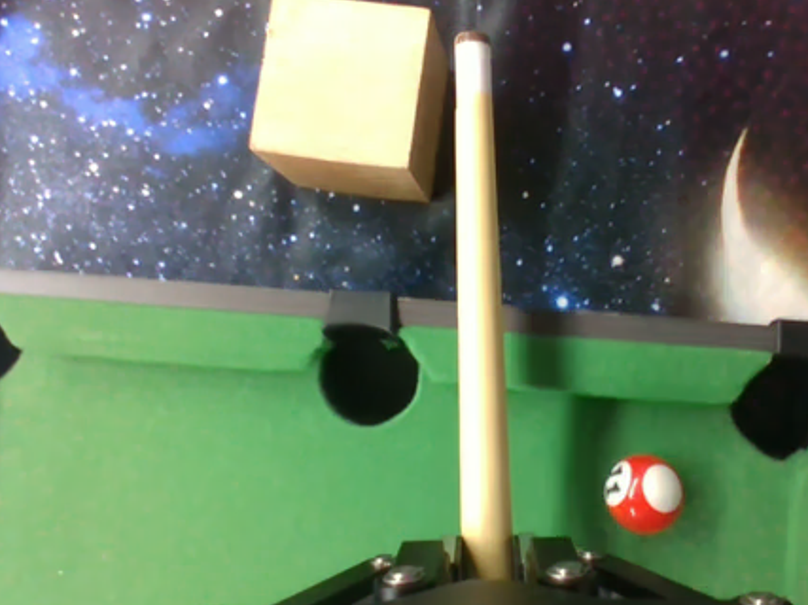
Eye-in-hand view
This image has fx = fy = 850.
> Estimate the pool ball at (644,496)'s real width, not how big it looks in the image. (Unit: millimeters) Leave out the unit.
24
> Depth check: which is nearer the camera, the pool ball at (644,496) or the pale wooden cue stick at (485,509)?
pale wooden cue stick
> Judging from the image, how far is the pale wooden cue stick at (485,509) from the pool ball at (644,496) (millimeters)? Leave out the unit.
114
